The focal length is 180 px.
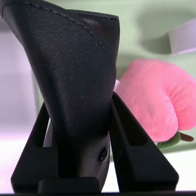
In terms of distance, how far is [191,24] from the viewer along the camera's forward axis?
240 mm

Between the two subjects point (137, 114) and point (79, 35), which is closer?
point (79, 35)

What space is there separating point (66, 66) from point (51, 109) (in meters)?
0.02

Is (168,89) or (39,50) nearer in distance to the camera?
(39,50)

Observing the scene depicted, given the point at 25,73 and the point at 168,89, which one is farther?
the point at 25,73

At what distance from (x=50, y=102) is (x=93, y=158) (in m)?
0.05

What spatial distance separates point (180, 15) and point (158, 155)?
0.31 metres

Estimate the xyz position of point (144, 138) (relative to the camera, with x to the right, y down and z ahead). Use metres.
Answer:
(0.022, 0.019, 0.088)

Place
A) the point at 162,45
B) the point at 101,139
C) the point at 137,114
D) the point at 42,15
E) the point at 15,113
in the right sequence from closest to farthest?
the point at 42,15 < the point at 101,139 < the point at 137,114 < the point at 15,113 < the point at 162,45

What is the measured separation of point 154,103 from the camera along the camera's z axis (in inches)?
8.89

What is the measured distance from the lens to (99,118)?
98 mm

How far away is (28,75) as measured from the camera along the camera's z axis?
0.870 ft

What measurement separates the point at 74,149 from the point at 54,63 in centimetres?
4.6

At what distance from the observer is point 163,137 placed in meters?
0.23

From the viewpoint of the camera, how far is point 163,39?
12.43 inches

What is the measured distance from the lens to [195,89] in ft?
0.80

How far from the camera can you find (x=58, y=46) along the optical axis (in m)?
0.07

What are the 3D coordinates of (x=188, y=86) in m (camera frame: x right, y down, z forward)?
(0.112, -0.015, 0.242)

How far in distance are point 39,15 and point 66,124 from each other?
0.05 m

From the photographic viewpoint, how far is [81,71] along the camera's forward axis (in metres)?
0.08

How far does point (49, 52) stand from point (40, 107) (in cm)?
22.0

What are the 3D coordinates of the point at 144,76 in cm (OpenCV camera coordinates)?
(5.9, -2.8, 23.9)

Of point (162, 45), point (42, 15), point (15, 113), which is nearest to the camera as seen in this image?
point (42, 15)
